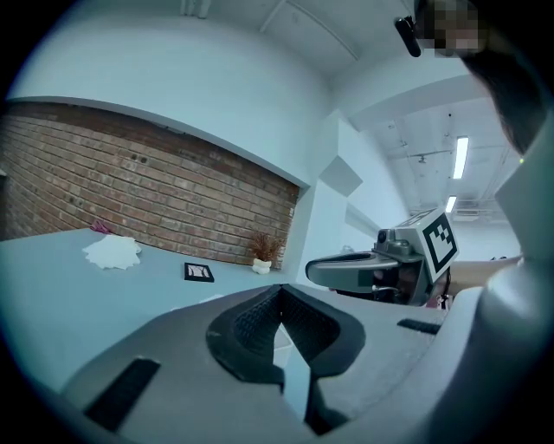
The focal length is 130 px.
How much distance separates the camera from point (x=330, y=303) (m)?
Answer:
Estimated at 0.069 m.
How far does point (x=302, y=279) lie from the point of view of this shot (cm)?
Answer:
Looks like 84.7 cm.
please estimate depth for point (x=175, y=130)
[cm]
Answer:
Roughly 56.6 cm.
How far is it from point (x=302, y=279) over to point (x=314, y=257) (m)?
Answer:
Roughly 0.177 m in a straight line.
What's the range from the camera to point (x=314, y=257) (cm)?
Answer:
90.5 cm from the camera.
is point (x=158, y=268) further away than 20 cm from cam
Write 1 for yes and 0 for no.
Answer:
1
